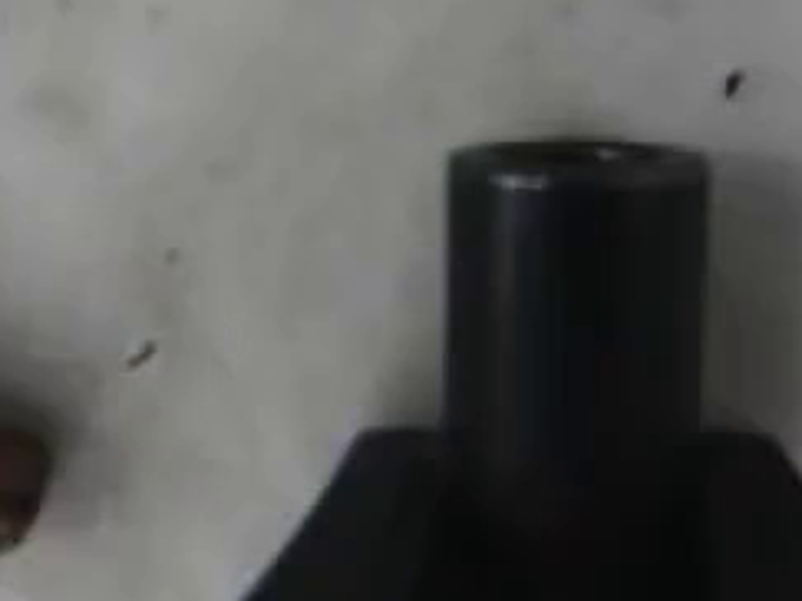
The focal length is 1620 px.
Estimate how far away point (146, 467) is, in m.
0.120
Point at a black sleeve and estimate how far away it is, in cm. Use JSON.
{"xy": [579, 374], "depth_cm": 10.4}
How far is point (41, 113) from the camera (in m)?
0.117
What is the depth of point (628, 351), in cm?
10.5
